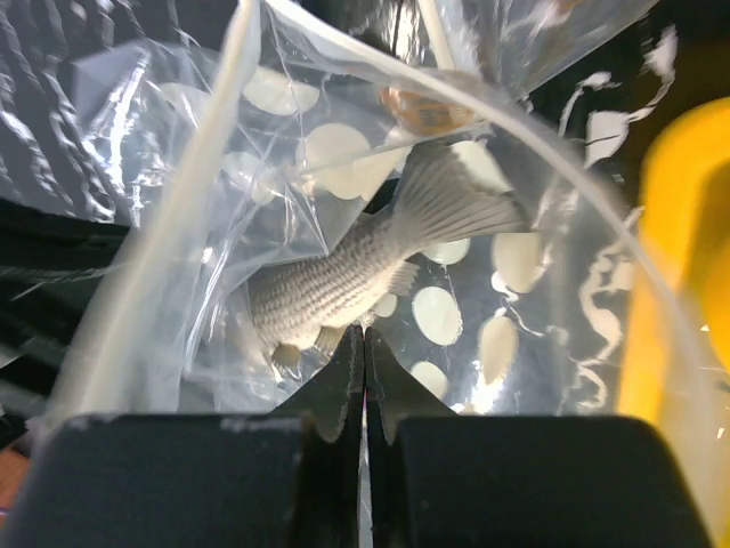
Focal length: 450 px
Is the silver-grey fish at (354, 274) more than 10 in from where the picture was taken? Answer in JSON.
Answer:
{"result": false}
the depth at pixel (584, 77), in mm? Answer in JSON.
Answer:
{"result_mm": 160}
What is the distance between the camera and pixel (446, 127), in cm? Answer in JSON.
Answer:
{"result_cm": 17.6}
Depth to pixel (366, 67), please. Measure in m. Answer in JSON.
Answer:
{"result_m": 0.184}
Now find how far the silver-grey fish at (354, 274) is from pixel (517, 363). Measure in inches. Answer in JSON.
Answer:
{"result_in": 4.0}
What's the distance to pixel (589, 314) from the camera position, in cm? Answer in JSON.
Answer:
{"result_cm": 20.7}
